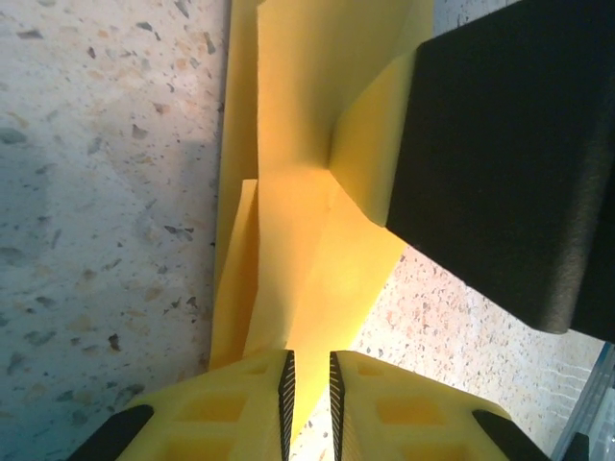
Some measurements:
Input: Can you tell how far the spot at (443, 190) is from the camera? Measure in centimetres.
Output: About 6.5 cm
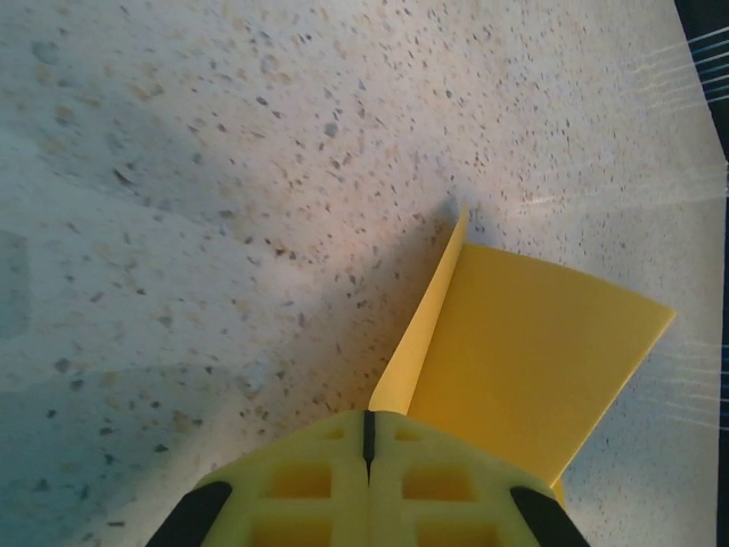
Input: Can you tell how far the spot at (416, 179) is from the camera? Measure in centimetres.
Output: About 15.2 cm
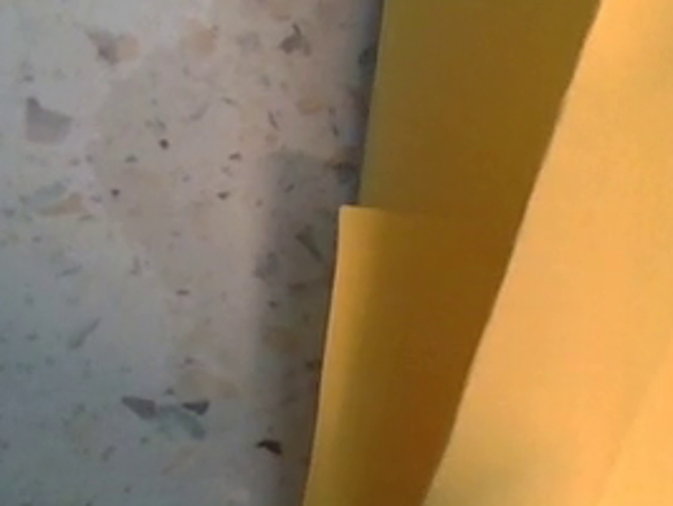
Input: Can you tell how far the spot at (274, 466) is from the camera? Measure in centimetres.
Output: About 8.1 cm
